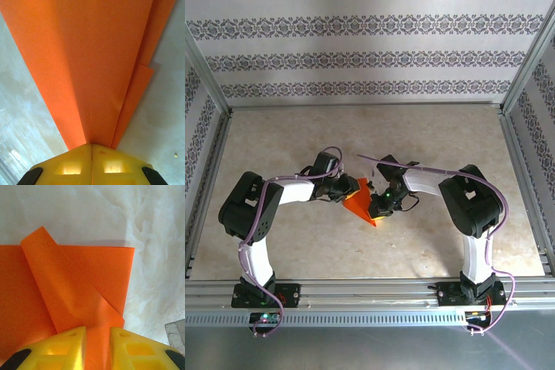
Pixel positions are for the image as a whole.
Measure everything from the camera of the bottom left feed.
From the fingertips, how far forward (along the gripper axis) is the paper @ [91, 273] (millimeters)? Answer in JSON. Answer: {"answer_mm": 10}
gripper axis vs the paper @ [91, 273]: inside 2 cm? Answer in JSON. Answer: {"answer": false}
